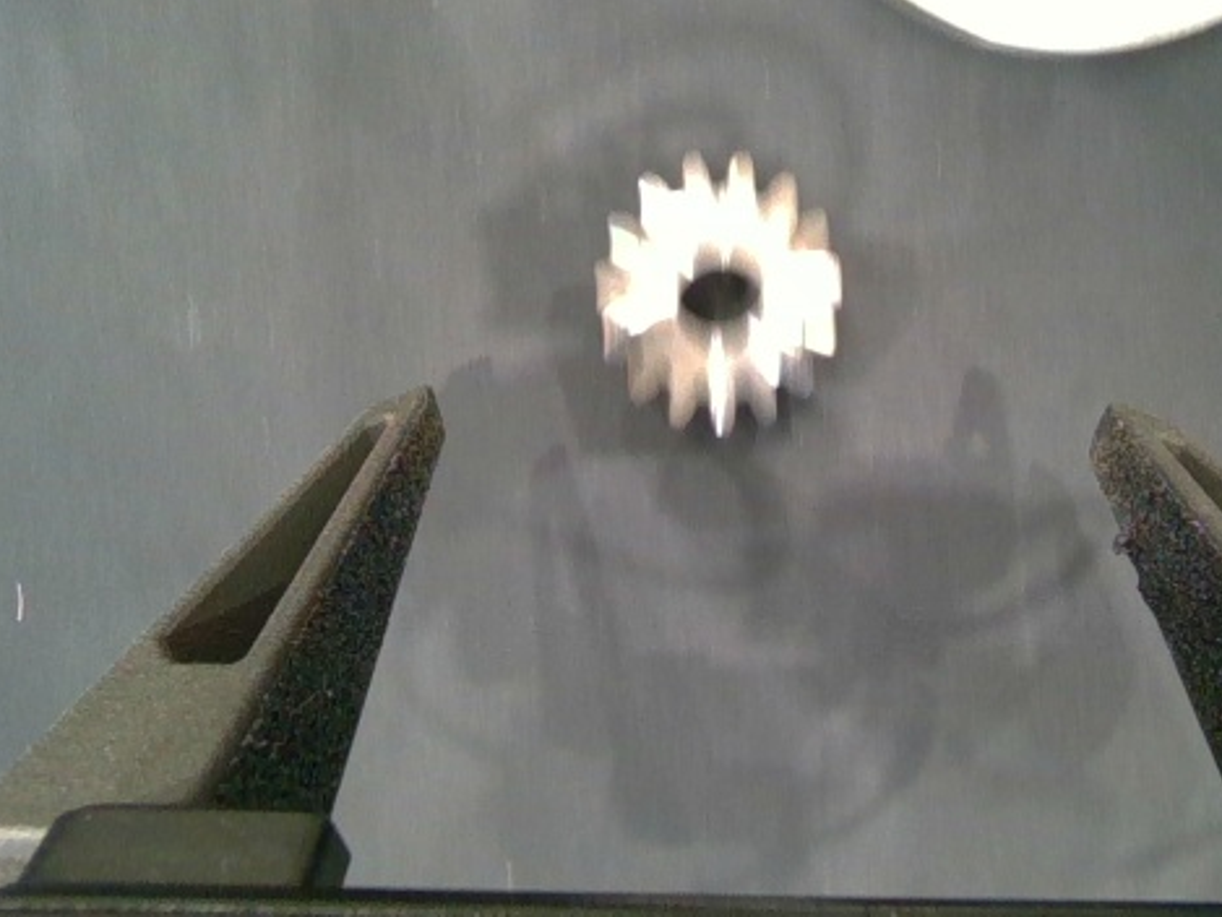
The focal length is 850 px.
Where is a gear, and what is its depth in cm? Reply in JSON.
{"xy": [717, 280], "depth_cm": 14.7}
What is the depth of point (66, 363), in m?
0.16
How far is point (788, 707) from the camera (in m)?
0.20
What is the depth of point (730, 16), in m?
0.15
